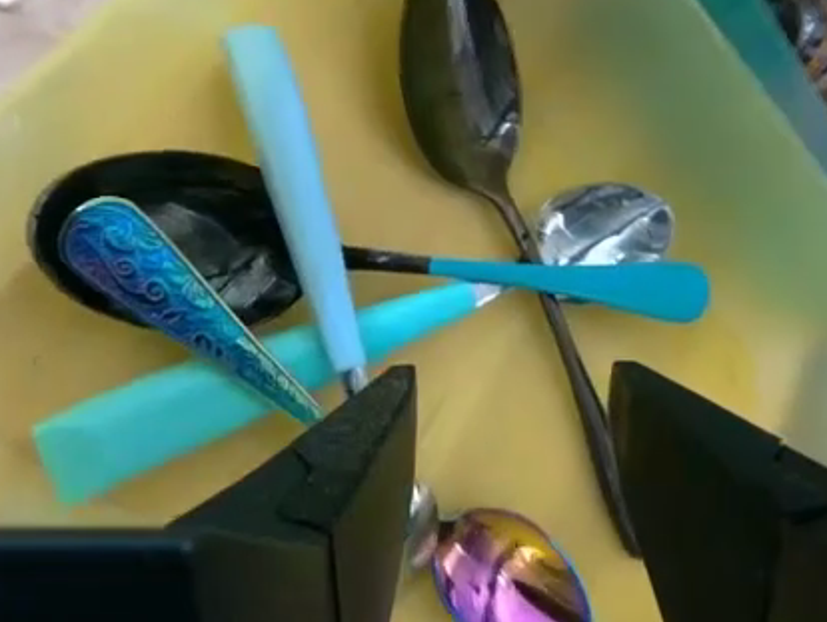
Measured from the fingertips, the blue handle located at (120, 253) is 8.5 cm away.
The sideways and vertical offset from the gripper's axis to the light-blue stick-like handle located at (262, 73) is 5.7 cm to the left and 4.8 cm up.
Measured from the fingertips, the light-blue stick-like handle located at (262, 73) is 9.8 cm away.
